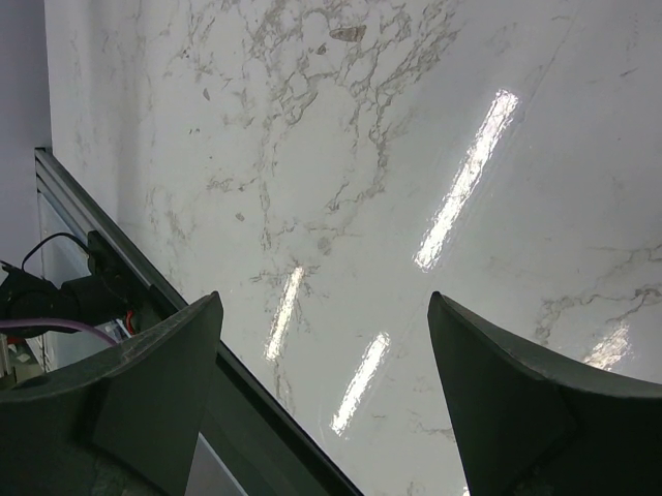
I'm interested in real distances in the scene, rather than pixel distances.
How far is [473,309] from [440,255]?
3.5 cm

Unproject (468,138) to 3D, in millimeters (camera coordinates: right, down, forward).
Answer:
(71, -56, 205)

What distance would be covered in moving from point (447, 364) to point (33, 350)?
1162mm

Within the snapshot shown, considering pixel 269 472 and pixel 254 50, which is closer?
pixel 254 50

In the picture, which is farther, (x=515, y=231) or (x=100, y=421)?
(x=515, y=231)

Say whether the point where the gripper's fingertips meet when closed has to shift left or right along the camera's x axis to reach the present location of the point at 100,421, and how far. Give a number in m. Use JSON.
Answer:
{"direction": "left", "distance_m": 0.039}

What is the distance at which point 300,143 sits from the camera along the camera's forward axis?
27.8 centimetres

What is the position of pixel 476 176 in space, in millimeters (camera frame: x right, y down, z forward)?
(75, -37, 207)

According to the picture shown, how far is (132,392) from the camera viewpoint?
0.083 m

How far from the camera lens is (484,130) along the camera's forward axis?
199 millimetres

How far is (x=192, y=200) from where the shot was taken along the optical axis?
38.1 centimetres

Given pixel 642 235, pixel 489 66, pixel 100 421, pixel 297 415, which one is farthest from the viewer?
pixel 297 415

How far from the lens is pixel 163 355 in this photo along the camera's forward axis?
0.097m

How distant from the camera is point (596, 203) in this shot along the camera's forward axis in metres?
0.176

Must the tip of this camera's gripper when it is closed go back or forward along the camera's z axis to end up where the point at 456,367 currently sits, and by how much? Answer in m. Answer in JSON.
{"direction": "back", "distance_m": 0.031}

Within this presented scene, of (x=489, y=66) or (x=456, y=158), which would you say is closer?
(x=489, y=66)

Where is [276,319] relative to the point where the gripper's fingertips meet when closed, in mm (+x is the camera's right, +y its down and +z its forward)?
(-42, 39, 191)

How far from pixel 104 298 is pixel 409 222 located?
40.2cm

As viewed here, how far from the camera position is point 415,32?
0.210m

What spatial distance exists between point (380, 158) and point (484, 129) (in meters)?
0.063

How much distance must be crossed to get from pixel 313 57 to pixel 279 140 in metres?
0.062

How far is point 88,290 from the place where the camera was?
1.538 ft

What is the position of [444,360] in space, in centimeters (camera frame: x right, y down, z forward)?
(3.7, 3.6, 13.1)

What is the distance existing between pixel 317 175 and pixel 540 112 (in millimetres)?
140

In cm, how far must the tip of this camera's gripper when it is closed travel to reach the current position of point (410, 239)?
10.7

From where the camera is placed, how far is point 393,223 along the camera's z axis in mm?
245

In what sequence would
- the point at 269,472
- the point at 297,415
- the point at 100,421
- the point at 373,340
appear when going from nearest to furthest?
the point at 100,421
the point at 373,340
the point at 297,415
the point at 269,472
